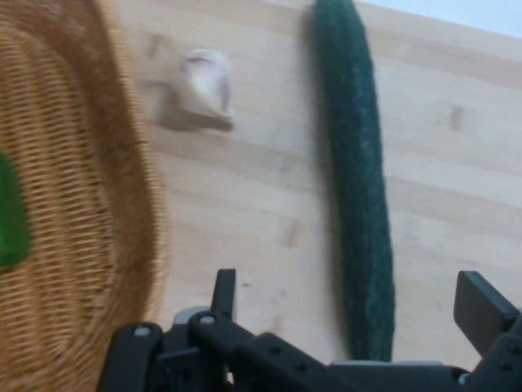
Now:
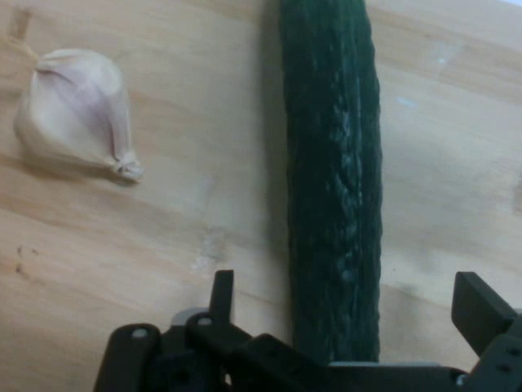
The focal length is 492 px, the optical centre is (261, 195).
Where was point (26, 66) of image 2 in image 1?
[160, 66]
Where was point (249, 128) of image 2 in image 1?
[297, 94]
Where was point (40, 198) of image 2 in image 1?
[174, 142]
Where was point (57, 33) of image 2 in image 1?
[177, 46]
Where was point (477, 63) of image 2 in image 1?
[424, 52]
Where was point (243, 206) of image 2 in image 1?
[297, 139]
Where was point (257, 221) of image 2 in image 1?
[306, 147]
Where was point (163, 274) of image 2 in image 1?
[253, 182]
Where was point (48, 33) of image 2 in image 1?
[172, 46]
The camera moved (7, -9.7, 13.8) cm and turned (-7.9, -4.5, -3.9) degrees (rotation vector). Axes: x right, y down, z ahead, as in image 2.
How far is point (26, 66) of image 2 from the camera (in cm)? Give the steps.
Match in image 1: (160, 66)
Lens distortion: small
Corrected for the turn = (160, 66) rotated by (7.9, 4.5, 3.9) degrees = (208, -13)
Disparity in x = 208 - 26 = 182 px
Pixels from centre = 208 - 261 = -53 px
Depth = (focal length × move right - pixels from centre × move ahead) / disparity = (492 × 7 - (-53) × 13.8) / 182 = (3444 - (-731.4)) / 182 = 4175.4 / 182 = 22.9 cm
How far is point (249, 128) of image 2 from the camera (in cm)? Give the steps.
Match in image 1: (297, 94)
Lens distortion: small
Corrected for the turn = (297, 94) rotated by (7.9, 4.5, 3.9) degrees = (348, 24)
Disparity in y = 24 - 128 = -104 px
Pixels from centre = 24 - 195 = -171 px
Depth = (focal length × move down - pixels from centre × move ahead) / disparity = (492 × (-9.7) - (-171) × 13.8) / (-104) = (-4772.4 - (-2359.8)) / (-104) = -2412.6 / (-104) = 23.2 cm
